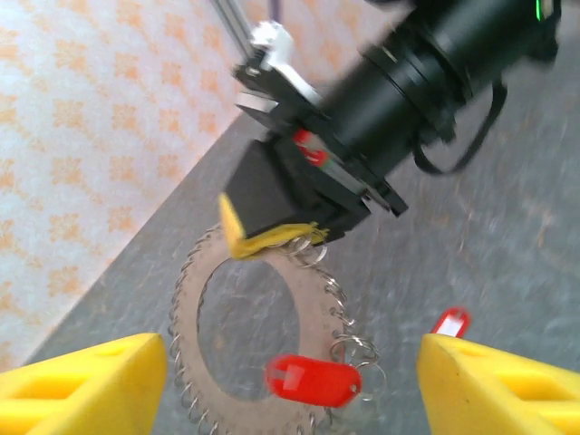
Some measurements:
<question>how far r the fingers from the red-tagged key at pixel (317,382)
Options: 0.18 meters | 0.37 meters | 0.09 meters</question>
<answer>0.09 meters</answer>
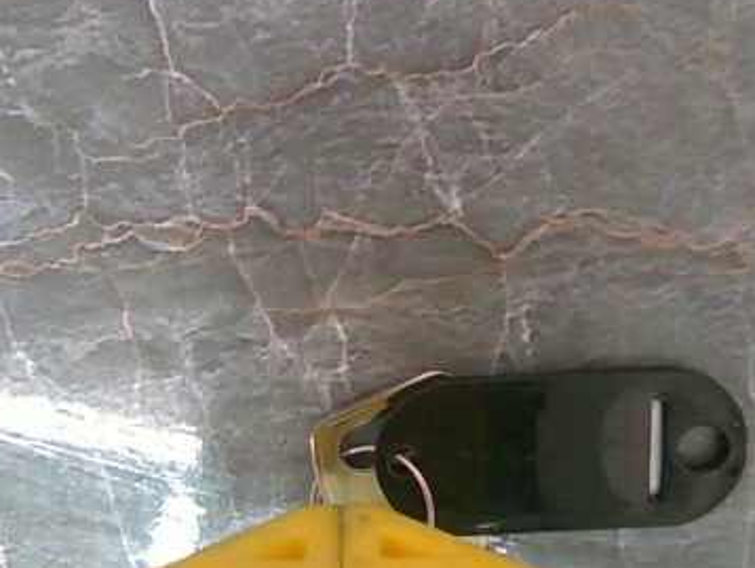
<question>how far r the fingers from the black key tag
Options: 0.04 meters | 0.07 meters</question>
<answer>0.04 meters</answer>
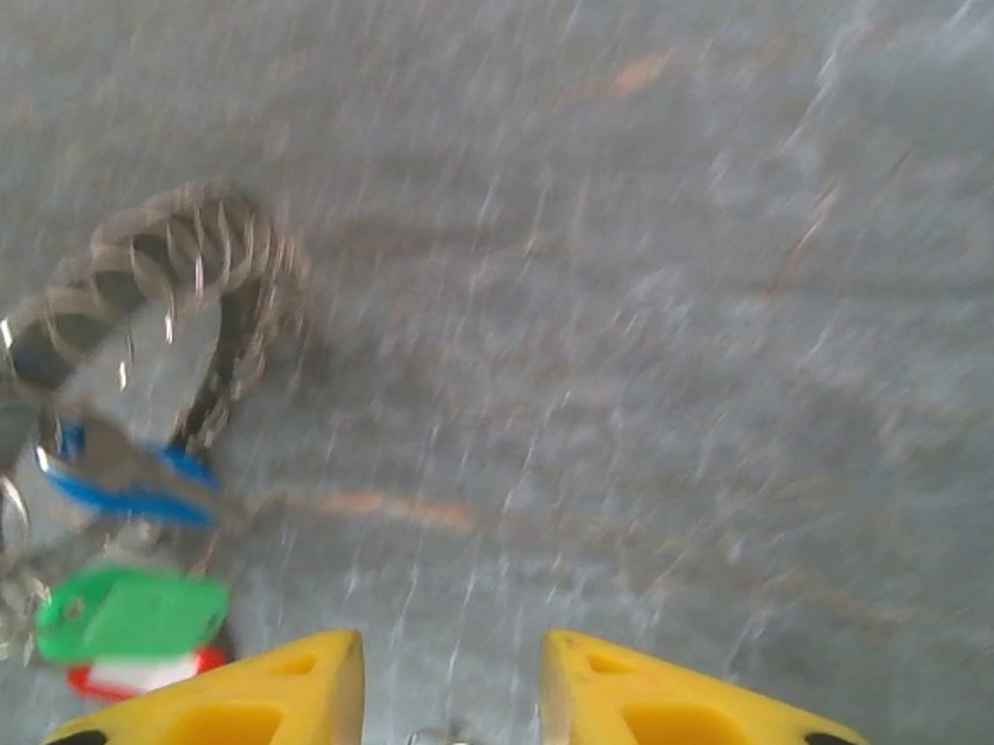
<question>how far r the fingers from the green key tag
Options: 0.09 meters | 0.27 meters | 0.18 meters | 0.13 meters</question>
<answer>0.09 meters</answer>
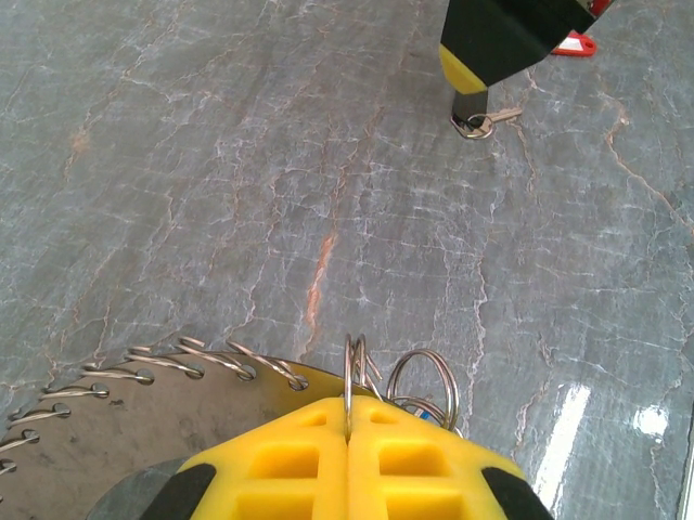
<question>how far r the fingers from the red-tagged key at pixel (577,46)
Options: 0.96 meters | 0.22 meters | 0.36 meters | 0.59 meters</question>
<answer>0.36 meters</answer>
